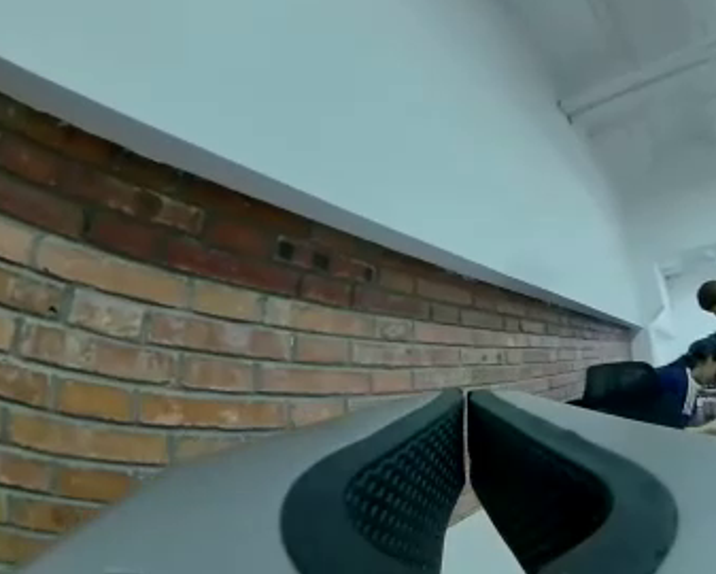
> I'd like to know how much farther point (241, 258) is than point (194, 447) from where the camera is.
Approx. 8.4cm.
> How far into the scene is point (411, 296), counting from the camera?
Approx. 76.3cm.
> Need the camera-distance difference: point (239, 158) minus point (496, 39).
Approx. -60.5cm.
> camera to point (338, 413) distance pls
Approx. 61.6cm.
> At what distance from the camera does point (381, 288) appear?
Approx. 71.7cm.
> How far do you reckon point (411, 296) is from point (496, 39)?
Approx. 119.7cm.
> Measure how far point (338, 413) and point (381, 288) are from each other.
Approx. 27.2cm.
